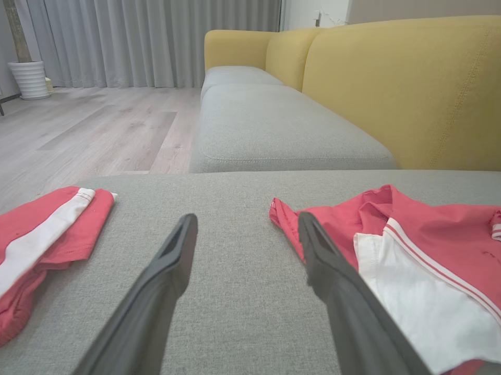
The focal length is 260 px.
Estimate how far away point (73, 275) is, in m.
0.26
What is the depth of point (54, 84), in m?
3.34
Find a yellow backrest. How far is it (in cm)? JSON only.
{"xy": [444, 84], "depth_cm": 59.4}
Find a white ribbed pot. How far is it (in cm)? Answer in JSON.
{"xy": [26, 71], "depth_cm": 254.4}
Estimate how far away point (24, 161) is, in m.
1.35
